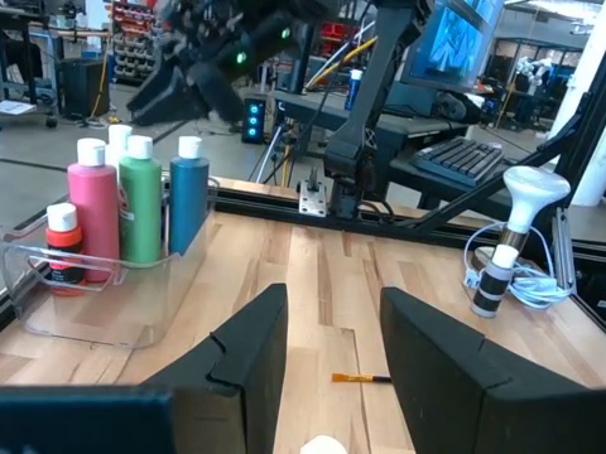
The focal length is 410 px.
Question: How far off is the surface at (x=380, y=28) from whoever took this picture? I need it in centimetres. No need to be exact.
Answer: 66 centimetres

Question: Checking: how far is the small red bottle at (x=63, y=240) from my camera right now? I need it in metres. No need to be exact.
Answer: 0.43 metres

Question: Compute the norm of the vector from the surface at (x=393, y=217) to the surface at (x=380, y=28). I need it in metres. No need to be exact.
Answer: 0.33 metres

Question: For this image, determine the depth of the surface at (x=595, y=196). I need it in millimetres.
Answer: 3704 millimetres

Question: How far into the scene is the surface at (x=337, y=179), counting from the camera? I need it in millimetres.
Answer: 722 millimetres

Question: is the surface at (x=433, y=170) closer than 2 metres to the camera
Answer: Yes

